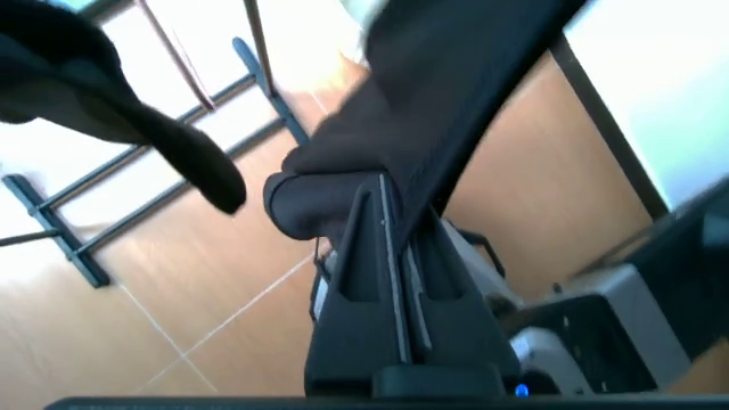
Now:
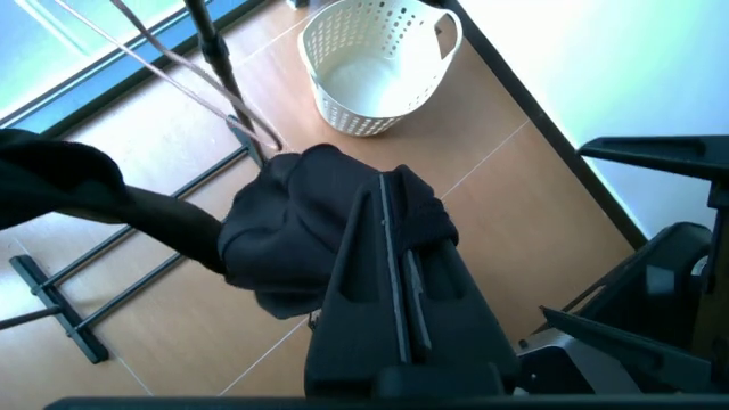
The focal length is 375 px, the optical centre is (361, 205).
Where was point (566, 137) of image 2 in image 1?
[595, 88]
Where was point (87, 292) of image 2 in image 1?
[85, 216]
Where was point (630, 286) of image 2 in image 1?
[686, 234]
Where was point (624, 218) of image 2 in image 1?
[643, 176]
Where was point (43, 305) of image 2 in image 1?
[41, 227]
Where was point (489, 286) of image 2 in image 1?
[496, 236]
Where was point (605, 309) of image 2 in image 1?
[655, 257]
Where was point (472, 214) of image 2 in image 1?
[486, 162]
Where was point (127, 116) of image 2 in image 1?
[123, 29]
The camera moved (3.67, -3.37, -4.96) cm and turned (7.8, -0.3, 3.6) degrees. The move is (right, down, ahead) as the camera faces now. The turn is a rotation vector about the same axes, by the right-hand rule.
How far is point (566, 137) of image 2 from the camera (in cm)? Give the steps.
Same point in image 1: (595, 88)
Lens distortion: small
With the camera's turn undone = (595, 88) rotated by (-7.8, 0.3, -3.6) degrees = (584, 128)
Shift in x = 584 − 566 = 18 px
Pixels from centre = 584 − 361 = 223 px
Depth = (focal length × move right − pixels from centre × move ahead) ÷ shift = (375 × 3.67 − 223 × (-4.96)) ÷ 18 = (1376.25 − (-1106.08)) ÷ 18 = 2482.33 ÷ 18 = 137.9 cm
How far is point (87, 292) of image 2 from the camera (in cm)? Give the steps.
Same point in image 1: (85, 216)
Lens distortion: small
With the camera's turn undone = (85, 216) rotated by (-7.8, 0.3, -3.6) degrees = (86, 285)
Shift in y = 285 − 292 = -7 px, too small to triangulate
Depth by eye ≈ 115.4 cm
